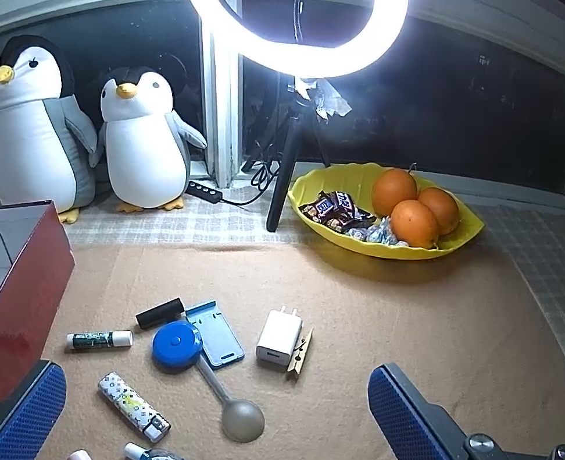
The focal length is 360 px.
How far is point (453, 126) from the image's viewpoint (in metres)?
0.615

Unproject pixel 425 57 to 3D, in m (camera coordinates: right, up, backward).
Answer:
(0.255, 0.293, -0.535)

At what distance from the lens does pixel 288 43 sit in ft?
1.284

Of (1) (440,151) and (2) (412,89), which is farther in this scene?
(1) (440,151)

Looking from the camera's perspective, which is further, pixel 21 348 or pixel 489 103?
pixel 489 103

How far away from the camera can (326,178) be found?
22.04 inches

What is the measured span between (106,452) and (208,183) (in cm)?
44.7

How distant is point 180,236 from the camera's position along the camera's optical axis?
48.2 centimetres

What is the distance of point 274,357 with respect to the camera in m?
0.332

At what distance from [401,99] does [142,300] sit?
0.522 metres

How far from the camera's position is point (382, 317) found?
39.8cm

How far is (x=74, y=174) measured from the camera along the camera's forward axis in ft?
1.542

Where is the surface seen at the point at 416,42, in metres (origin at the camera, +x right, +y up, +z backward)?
(0.237, 0.312, -0.519)

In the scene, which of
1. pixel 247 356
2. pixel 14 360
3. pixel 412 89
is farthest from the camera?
pixel 412 89

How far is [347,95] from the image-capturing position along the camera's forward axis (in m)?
0.571

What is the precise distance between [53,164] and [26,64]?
160 mm

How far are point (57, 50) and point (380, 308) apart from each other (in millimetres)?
565

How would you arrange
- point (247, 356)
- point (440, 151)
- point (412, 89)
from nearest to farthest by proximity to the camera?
point (247, 356), point (412, 89), point (440, 151)

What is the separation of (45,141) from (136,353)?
1.098 ft

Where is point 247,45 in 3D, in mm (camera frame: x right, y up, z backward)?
(-34, 229, -404)

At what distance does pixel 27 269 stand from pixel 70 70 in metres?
0.326

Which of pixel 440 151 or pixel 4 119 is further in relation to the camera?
pixel 440 151

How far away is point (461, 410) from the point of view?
30.6cm
